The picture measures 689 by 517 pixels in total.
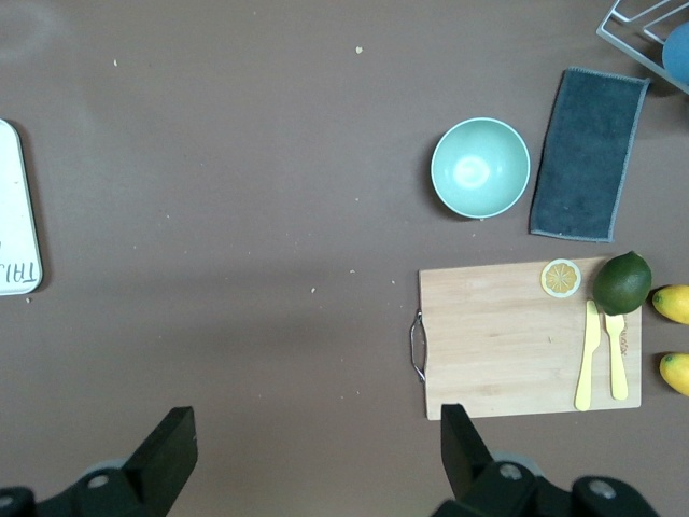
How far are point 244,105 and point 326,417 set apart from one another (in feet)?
1.624

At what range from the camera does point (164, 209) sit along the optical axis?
2.064ft

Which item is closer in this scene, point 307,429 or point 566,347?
point 566,347

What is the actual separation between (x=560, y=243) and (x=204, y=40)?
1.980 ft

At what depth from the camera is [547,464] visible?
65.9cm

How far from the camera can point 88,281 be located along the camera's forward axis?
64.5 centimetres

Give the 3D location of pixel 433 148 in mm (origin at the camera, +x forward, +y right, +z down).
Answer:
(610, 127, -164)

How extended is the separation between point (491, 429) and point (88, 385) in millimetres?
647

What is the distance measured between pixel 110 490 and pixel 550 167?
646 millimetres

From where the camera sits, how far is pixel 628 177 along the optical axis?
1.991 ft

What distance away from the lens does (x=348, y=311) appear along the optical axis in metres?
0.642

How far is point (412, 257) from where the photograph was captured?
0.630 meters

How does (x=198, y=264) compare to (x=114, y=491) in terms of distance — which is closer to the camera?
(x=114, y=491)

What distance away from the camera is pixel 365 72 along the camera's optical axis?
0.598 metres

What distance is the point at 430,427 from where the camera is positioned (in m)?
0.660

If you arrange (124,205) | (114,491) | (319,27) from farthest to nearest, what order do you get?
(124,205), (319,27), (114,491)

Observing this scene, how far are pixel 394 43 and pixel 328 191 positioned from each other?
0.753ft

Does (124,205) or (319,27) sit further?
(124,205)

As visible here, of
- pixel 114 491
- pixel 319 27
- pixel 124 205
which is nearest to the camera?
pixel 114 491

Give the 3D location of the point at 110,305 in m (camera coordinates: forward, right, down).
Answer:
(0.649, -0.371, 0.071)

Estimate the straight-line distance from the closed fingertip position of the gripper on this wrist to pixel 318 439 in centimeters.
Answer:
55.5

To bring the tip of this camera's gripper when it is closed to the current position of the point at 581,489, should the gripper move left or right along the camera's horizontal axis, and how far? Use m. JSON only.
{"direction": "right", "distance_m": 0.065}

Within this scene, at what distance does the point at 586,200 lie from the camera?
609mm

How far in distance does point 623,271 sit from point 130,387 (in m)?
0.753

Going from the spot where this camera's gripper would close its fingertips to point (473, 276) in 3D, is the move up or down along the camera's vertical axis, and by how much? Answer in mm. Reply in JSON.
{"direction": "up", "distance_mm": 36}

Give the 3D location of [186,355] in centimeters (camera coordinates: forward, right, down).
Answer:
(65.6, -25.3, 15.1)

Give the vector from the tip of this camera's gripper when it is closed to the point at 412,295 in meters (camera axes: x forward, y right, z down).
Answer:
(0.472, 0.111, -0.006)
